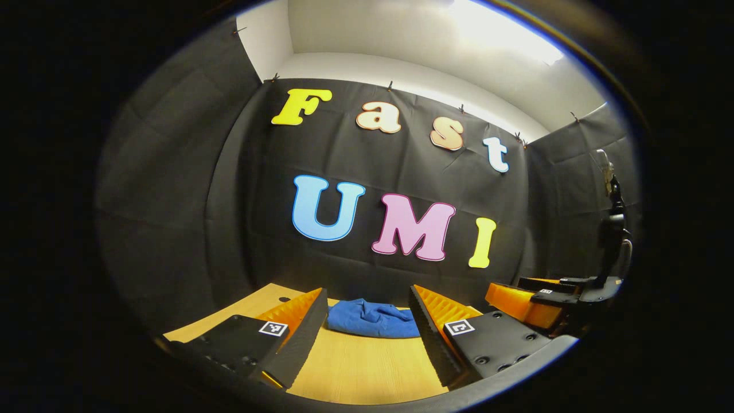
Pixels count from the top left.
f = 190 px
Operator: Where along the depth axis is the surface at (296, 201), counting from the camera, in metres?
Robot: 0.766 metres
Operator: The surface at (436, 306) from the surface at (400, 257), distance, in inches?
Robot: 28.7 inches
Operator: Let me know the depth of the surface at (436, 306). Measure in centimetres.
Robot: 10.5 centimetres
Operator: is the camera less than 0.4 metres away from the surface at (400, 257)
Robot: no
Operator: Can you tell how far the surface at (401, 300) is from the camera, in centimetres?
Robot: 83.2 centimetres
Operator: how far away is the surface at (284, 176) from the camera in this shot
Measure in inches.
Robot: 29.6 inches
